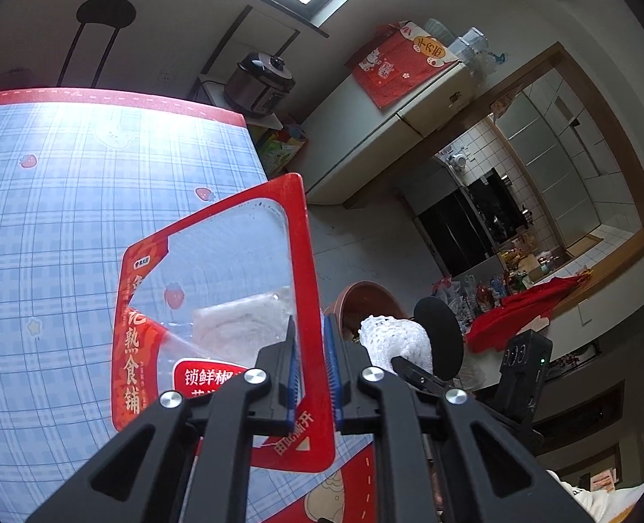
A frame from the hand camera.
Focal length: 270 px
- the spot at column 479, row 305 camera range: 2.453m.
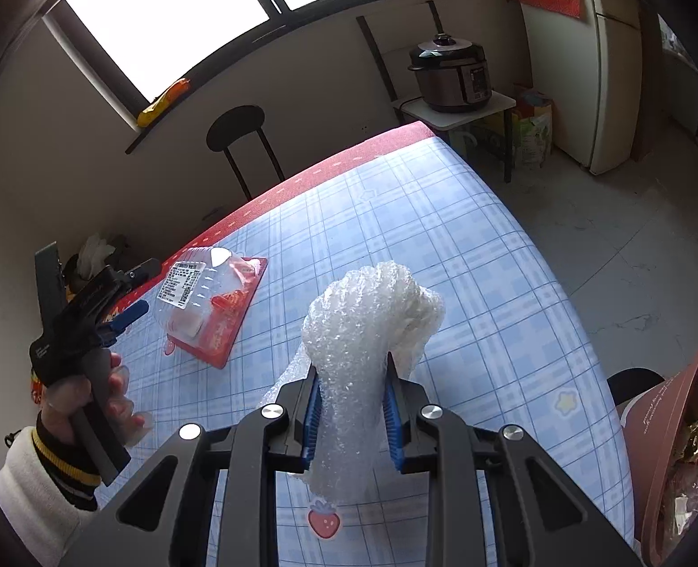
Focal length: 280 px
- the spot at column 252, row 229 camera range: 0.325m.
